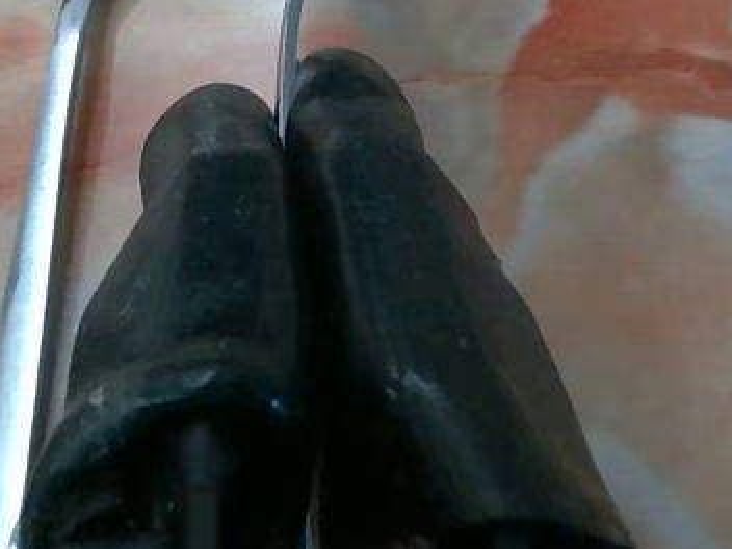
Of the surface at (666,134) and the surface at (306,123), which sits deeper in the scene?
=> As for the surface at (666,134) and the surface at (306,123), the farther away is the surface at (666,134).
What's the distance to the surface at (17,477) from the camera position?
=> By my estimate, the surface at (17,477) is 0.098 m from the camera.
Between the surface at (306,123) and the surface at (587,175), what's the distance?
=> The estimated distance from the surface at (587,175) to the surface at (306,123) is 0.045 m.
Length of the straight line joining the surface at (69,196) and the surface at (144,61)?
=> The straight-line distance between the surface at (69,196) and the surface at (144,61) is 0.026 m.
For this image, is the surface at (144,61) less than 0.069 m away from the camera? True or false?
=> false
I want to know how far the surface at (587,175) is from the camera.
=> Looking through the camera, the surface at (587,175) is about 0.125 m away.
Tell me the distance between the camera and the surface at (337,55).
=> From the viewpoint of this photo, the surface at (337,55) is 0.122 m away.
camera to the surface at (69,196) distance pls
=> In this image, the depth of the surface at (69,196) is roughly 0.114 m.
